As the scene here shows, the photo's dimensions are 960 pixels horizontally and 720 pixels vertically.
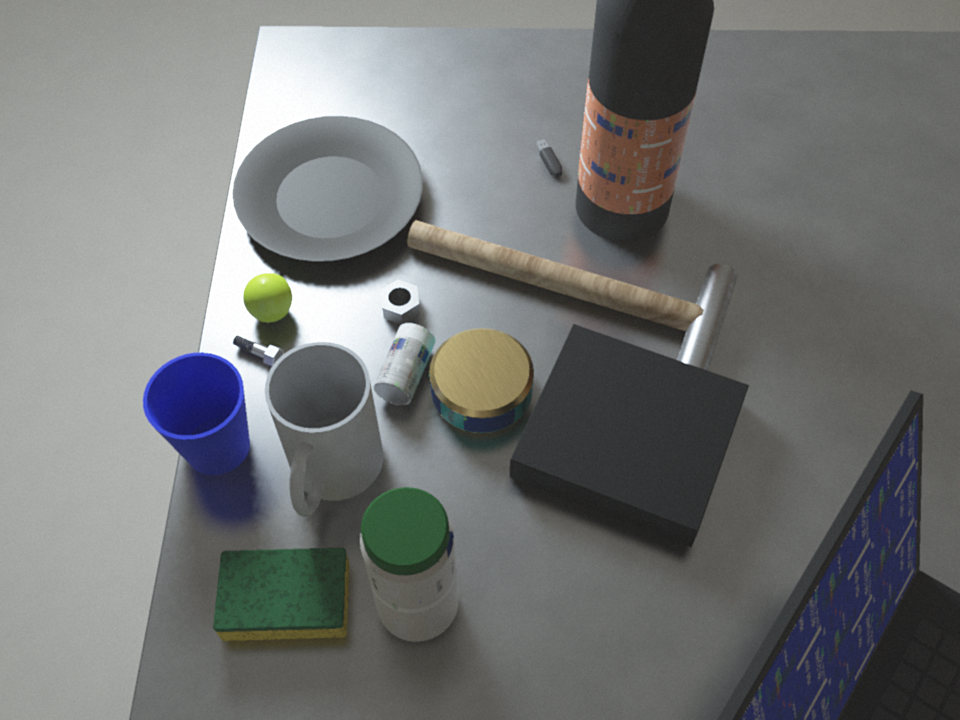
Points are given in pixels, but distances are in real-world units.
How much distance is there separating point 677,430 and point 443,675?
0.26 metres

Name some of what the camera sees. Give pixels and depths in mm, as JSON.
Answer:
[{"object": "plate", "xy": [327, 188], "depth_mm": 1006}, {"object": "hammer", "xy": [596, 287], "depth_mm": 919}]

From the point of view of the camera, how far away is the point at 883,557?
0.70 metres

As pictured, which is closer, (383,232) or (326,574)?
(326,574)

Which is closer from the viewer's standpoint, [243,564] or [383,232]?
[243,564]

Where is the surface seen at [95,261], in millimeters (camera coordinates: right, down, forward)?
(-679, -174, 1881)

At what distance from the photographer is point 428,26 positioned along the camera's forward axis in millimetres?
2194

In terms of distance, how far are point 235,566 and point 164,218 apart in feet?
4.20

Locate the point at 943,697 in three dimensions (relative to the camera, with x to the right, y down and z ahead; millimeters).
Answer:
(324, 236, 745)

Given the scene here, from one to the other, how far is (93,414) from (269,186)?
0.87 meters

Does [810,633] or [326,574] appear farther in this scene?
[326,574]

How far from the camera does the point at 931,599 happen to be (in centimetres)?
78.3

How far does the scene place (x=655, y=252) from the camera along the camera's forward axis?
3.176 feet

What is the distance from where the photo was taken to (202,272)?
1.87m

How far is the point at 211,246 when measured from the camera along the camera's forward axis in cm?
189.6

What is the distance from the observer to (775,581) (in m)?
0.80

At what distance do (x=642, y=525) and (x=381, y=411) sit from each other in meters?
0.23

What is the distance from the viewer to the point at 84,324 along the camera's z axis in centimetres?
181.0
